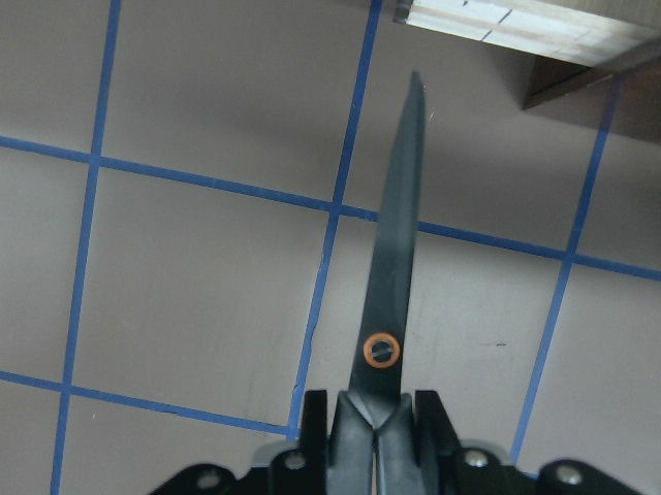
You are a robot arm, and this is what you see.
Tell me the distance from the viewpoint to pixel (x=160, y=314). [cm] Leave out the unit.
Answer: 48.9
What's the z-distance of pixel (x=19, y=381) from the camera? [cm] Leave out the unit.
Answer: 50.0
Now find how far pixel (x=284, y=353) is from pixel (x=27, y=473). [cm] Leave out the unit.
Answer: 31.4
